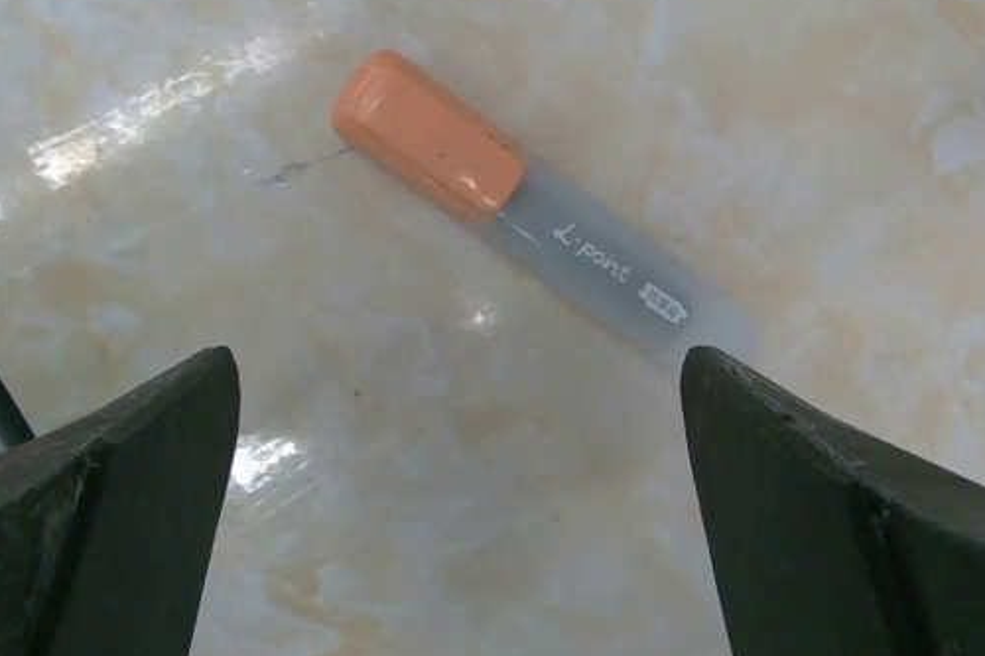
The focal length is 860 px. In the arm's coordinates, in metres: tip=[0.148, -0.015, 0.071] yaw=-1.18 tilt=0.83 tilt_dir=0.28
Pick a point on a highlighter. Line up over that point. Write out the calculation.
Highlighter: at (402, 117)
Where the gripper would land: (431, 330)
Error right in the image ≈ -0.008 m
Error up in the image ≈ 0.051 m
Image right, in the arm's axes = (cos(yaw), sin(yaw)) = (cos(-1.18), sin(-1.18)) = (0.381, -0.925)
Image up, in the arm's axes = (-sin(yaw), cos(yaw)) = (0.925, 0.381)
Move = error right * image right + error up * image up = -0.008 * (0.381, -0.925) + 0.051 * (0.925, 0.381) = (0.044, 0.027) m
Target = tip + move = (0.148, -0.015) + (0.044, 0.027) = (0.192, 0.012) m
Distance to move = sqrt(0.044^2 + 0.027^2) = 0.052 m
Lined up before the move (within 0.02 m)? 0.052 >= 0.02, so no
